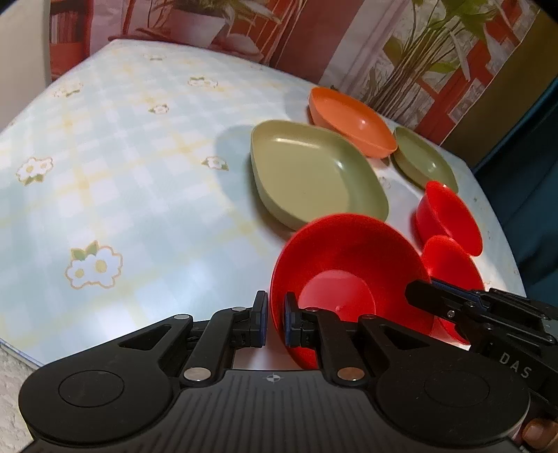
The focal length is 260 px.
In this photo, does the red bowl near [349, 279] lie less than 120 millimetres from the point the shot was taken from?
No
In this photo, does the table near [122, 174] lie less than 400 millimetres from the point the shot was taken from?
Yes
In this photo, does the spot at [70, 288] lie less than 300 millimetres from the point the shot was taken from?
Yes
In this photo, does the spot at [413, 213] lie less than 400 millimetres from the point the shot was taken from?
Yes
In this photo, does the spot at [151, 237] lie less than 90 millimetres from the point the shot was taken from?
No
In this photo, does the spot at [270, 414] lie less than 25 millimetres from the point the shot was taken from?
No
